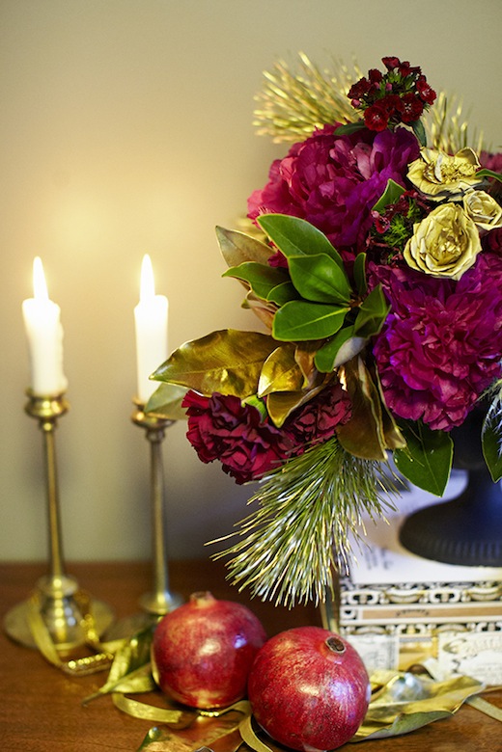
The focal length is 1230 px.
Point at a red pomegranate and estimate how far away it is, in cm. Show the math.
Location: (309, 689)
Opposite edges: (281, 632), (337, 746)
Size in the image = sqrt((337 - 281)^2 + (746 - 632)^2) = 127 px
Real size ≈ 9.3 cm
Depth = focal length * real size / size in the image = 1230 * 9.3 / 127 = 90.1 cm
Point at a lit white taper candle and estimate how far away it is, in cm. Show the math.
Location: (150, 332)
Opposite edges: (144, 403), (148, 256)
Size in the image = sqrt((148 - 144)^2 + (403 - 256)^2) = 147 px
Real size ≈ 12.3 cm
Depth = focal length * real size / size in the image = 1230 * 12.3 / 147 = 102.9 cm
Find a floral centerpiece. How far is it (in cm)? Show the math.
Location: (348, 319)
Opposite edges: (282, 601), (405, 65)
Size in the image = sqrt((405 - 282)^2 + (601 - 65)^2) = 550 px
Real size ≈ 39.7 cm
Depth = focal length * real size / size in the image = 1230 * 39.7 / 550 = 88.8 cm
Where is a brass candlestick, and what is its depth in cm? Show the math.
Location: (158, 526)
Opposite edges: (145, 627), (156, 416)
Size in the image = sqrt((156 - 145)^2 + (627 - 416)^2) = 211 px
Real size ≈ 18.5 cm
Depth = focal length * real size / size in the image = 1230 * 18.5 / 211 = 107.8 cm
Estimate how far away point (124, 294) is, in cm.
114.8
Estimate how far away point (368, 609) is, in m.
0.983
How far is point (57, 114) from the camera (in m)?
1.108
